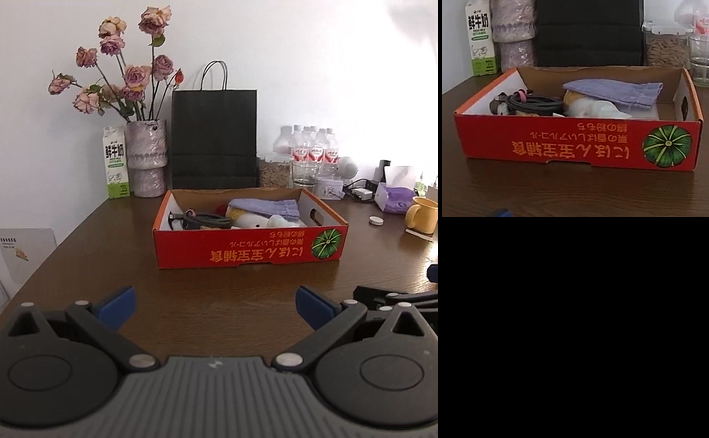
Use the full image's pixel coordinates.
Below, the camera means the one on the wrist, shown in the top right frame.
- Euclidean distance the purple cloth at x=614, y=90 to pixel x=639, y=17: 27.0 cm
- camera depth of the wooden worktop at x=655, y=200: 32.0 cm
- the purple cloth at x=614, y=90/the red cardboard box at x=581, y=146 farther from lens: the purple cloth
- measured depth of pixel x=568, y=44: 74.8 cm
